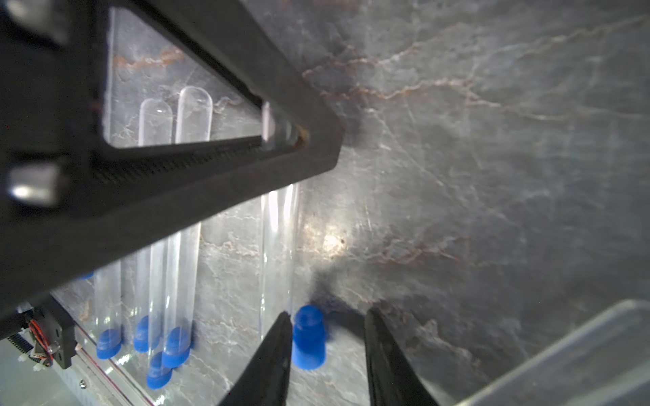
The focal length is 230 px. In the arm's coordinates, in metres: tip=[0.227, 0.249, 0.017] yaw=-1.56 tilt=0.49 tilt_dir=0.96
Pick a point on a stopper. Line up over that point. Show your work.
Stopper: pixel (308, 337)
Where the gripper would land: (335, 313)
Error right in the picture: about -0.009 m
Error up in the picture: about -0.007 m
Picture right, in the arm's axes = (cos(yaw), sin(yaw)) = (cos(-1.56), sin(-1.56)) = (0.011, -1.000)
Picture up, in the arm's axes = (-sin(yaw), cos(yaw)) = (1.000, 0.011)
Move = error right * picture right + error up * picture up = -0.009 * (0.011, -1.000) + (-0.007) * (1.000, 0.011) = (-0.007, 0.009) m
Target = tip + move = (0.227, 0.249) + (-0.007, 0.009) = (0.220, 0.258) m
Length of the move = sqrt((-0.007)^2 + 0.009^2) = 0.011 m
Lined up to begin with (within 0.02 m)? 0.011 < 0.02, so yes
